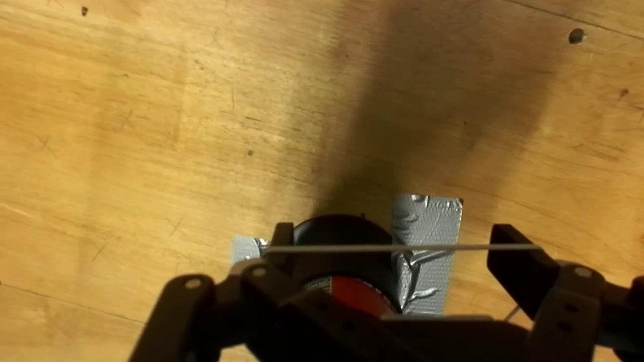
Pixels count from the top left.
please estimate depth for the surface at [161, 140]
(Unit: mm)
Answer:
270 millimeters.
Estimate the true distance between the spot at [352, 291] and the surface at [570, 179]. (Unit: mm)
Answer:
178 millimeters.
Along the viewing direction, how far away is the spot at [352, 291], in mm?
Answer:
203 millimeters.
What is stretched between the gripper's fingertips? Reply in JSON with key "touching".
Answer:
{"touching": "a thin, pale band or strip"}
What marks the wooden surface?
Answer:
Wood grain, scratches and small dark holes
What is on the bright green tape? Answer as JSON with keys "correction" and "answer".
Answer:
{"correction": "the tape is silver-grey, not bright green", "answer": "wrinkles and shiny creases"}
Depth reading at the surface at [510, 139], in mm?
Answer:
255 millimeters.
